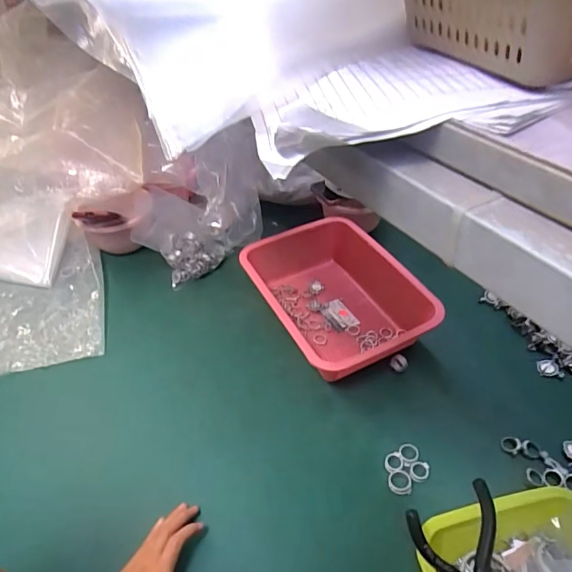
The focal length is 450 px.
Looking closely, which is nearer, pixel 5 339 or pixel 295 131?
pixel 295 131

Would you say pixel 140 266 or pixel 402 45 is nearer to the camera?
pixel 402 45

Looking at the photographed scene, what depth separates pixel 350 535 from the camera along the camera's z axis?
1.784 ft

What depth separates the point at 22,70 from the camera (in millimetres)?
1070

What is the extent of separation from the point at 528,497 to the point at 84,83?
108.6cm

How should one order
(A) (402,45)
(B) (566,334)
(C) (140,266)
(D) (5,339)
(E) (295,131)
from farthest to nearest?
(C) (140,266) > (D) (5,339) > (A) (402,45) > (E) (295,131) > (B) (566,334)

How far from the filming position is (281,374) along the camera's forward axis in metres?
0.697

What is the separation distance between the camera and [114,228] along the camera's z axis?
0.839m

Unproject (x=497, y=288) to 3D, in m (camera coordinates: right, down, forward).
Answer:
(0.092, 0.001, 0.196)

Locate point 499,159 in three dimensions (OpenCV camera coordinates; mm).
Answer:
(90, -53, 191)

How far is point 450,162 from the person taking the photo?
0.217 m

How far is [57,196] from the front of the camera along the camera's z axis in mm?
892

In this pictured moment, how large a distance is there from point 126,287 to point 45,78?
556 millimetres

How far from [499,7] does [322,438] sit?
1.745 feet

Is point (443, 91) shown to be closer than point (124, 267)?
Yes

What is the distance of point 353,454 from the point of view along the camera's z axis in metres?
0.594

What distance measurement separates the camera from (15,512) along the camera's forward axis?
58.6 cm

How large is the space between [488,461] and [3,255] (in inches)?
35.63

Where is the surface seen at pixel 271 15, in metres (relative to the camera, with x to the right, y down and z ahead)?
(-0.009, -0.161, 0.270)

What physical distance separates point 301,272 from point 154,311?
27.5 centimetres

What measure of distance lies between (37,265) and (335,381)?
61.4 cm

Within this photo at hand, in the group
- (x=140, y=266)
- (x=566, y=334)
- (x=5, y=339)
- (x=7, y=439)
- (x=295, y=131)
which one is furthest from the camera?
(x=140, y=266)

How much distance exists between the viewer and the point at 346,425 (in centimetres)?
62.8
